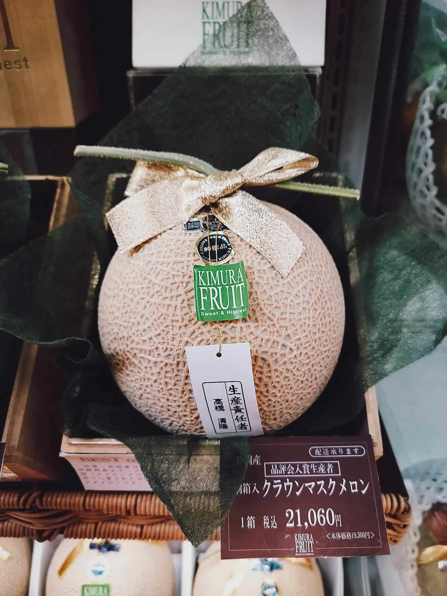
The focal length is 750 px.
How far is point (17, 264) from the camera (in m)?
0.483
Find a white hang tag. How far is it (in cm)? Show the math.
Pixel: (224, 389)
Edges: (211, 345), (238, 436)
Span in pixels = sqrt((238 - 211)^2 + (436 - 345)^2) = 95 px
Real span: about 5.4 cm
Distance = focal length * real span / span in pixels = 750 * 5.4 / 95 = 42.6 cm
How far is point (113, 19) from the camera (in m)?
0.586
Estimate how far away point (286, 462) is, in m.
0.439
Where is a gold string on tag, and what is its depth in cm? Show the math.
Pixel: (217, 232)
Edges: (207, 212), (219, 356)
Span in pixels = sqrt((219 - 207)^2 + (356 - 212)^2) = 144 px
Real span: about 8.2 cm
Distance = focal length * real span / span in pixels = 750 * 8.2 / 144 = 42.7 cm
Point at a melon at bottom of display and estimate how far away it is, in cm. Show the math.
Pixel: (268, 326)
Edges: (100, 328), (343, 323)
Span in pixels = sqrt((343 - 100)^2 + (328 - 323)^2) = 243 px
Real span: about 14.3 cm
Distance = focal length * real span / span in pixels = 750 * 14.3 / 243 = 44.1 cm
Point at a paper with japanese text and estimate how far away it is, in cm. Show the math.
Pixel: (307, 500)
Edges: (222, 526), (379, 487)
Span in pixels = sqrt((379 - 222)^2 + (526 - 487)^2) = 162 px
Real span: about 9.3 cm
Distance = focal length * real span / span in pixels = 750 * 9.3 / 162 = 43.1 cm
